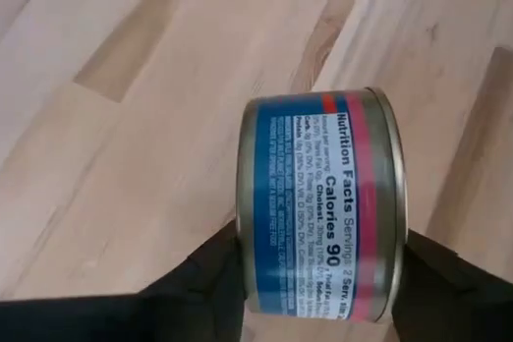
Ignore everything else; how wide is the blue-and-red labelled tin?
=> 4.4 centimeters
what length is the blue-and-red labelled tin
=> 6.7 centimeters
